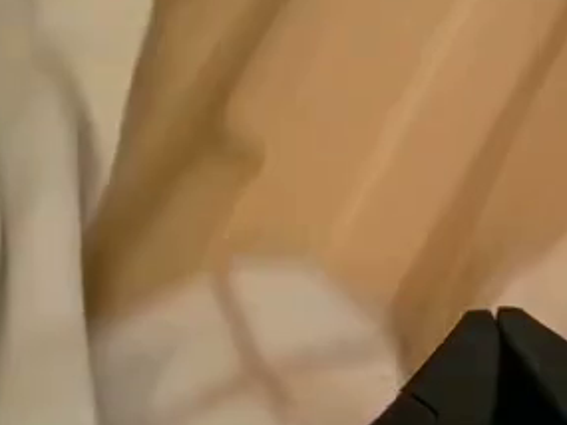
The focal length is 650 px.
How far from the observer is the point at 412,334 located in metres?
0.24

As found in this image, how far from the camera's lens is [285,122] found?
27.2cm

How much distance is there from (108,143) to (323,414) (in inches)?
5.02

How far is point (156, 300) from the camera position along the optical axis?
25.2 centimetres

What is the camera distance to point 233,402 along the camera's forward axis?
237 millimetres

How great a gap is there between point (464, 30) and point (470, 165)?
2.58 inches

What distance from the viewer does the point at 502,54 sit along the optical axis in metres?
0.28

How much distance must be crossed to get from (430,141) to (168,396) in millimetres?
141

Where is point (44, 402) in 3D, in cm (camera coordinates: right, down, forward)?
(-7.0, 5.8, 21.1)

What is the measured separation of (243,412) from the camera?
0.776 ft

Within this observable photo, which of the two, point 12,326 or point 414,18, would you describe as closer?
point 12,326

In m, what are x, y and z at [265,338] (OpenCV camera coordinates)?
(-0.006, 0.047, 0.245)

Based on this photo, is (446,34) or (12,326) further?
(446,34)

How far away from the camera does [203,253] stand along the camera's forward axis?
0.26 m

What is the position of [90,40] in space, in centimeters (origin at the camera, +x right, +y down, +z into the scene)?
(-7.2, -6.6, 26.8)

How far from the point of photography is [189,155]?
0.885 ft

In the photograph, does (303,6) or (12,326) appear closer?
(12,326)

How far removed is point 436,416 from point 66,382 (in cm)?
17.3

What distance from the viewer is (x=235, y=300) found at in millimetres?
250

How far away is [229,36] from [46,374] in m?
0.15

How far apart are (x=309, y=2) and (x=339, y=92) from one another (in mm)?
46
